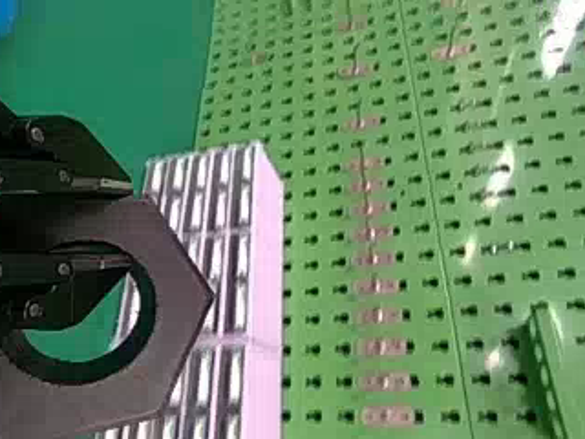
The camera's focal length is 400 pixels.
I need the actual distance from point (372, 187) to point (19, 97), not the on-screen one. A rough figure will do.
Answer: Roughly 564 mm in a straight line.
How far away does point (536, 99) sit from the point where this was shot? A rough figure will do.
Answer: 737 mm or so.
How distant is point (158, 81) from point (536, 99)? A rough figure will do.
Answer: Straight line: 731 mm.
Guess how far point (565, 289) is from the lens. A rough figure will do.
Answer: Around 590 mm.
